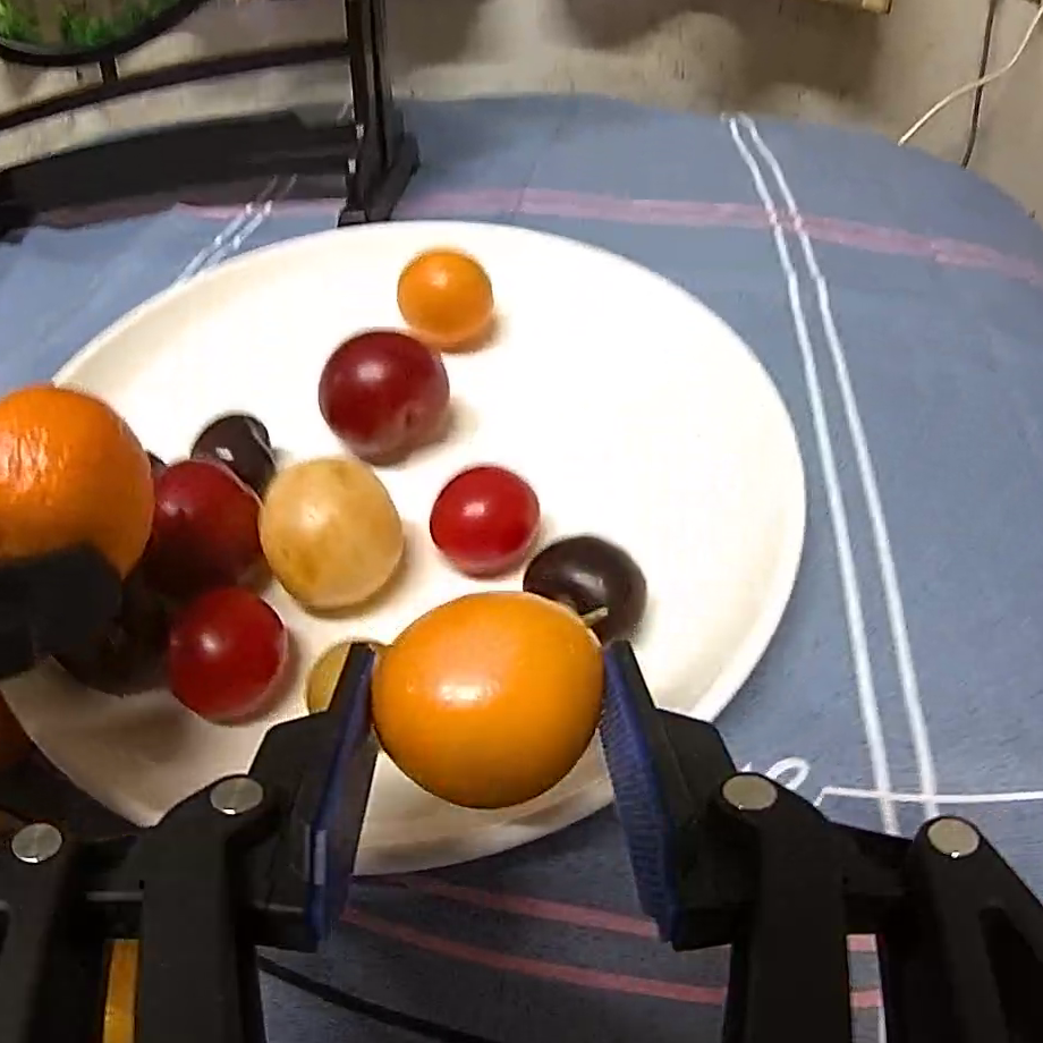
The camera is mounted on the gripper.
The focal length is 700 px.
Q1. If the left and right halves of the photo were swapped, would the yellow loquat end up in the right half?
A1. yes

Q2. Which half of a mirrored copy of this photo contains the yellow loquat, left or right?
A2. right

